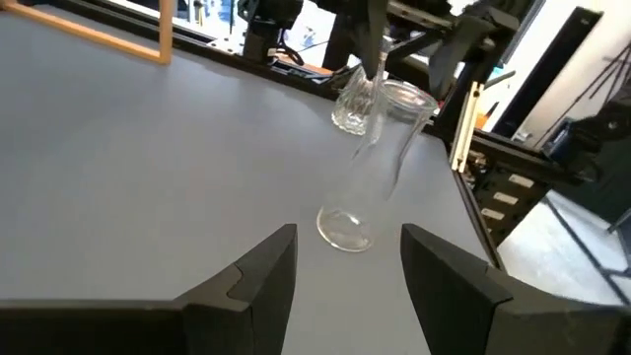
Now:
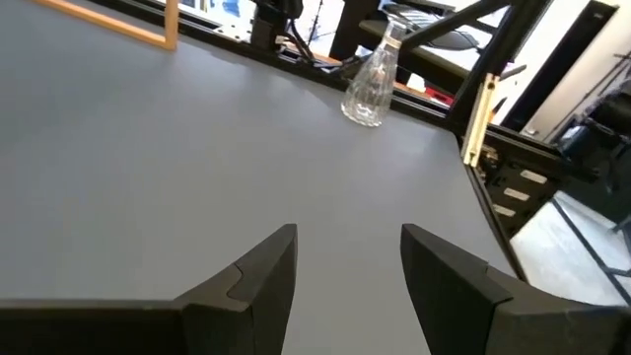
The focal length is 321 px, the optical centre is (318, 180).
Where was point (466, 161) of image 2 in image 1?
[454, 167]
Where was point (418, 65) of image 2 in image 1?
[408, 73]
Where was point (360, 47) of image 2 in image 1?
[351, 57]
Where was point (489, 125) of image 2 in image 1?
[477, 132]
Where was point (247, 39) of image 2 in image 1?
[240, 52]
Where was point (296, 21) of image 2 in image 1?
[288, 32]
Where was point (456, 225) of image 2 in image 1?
[443, 229]
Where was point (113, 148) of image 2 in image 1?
[110, 161]
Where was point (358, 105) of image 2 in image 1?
[348, 114]
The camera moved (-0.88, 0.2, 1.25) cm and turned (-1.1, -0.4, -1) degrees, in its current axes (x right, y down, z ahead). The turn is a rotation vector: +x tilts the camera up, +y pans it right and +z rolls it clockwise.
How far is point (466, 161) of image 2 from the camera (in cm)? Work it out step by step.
Match in image 1: (454, 167)
Lens distortion: small
With the camera's turn undone = (454, 167) rotated by (1.1, 0.4, 1) degrees = (457, 163)
Parallax in x = 457 − 466 = -9 px, too small to triangulate
Depth ≈ 48.0 cm
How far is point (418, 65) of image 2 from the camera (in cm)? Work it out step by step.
Match in image 1: (408, 73)
Lens distortion: small
With the camera's turn undone = (408, 73) rotated by (1.1, 0.4, 1) degrees = (413, 68)
Parallax in x = 413 − 418 = -5 px, too small to triangulate
Depth ≈ 75.6 cm
